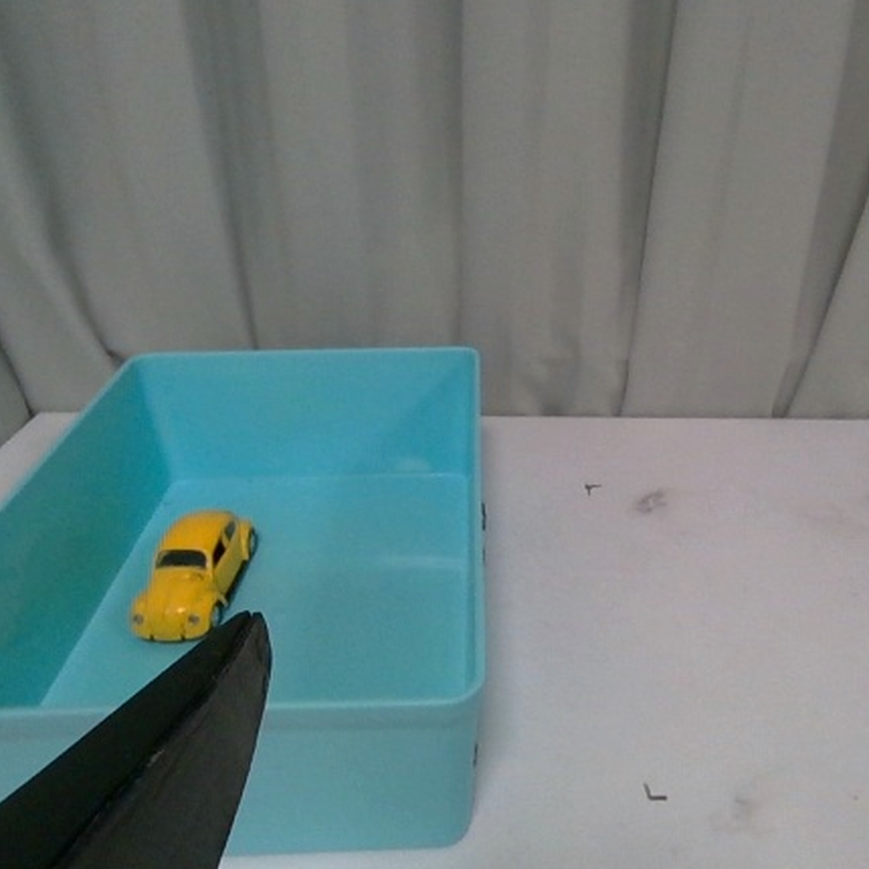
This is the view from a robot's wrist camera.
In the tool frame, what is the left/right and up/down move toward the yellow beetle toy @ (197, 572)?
0.182 m left, 0.215 m down

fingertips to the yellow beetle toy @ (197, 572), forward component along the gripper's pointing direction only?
about 0.277 m

